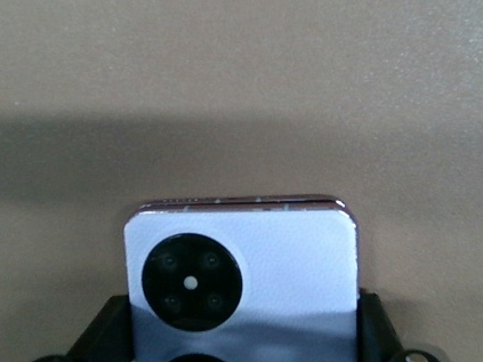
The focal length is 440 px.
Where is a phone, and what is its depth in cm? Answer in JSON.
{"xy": [244, 282], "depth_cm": 13.4}
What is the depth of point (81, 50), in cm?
14.7
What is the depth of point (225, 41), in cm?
14.3
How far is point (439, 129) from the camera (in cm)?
14.2
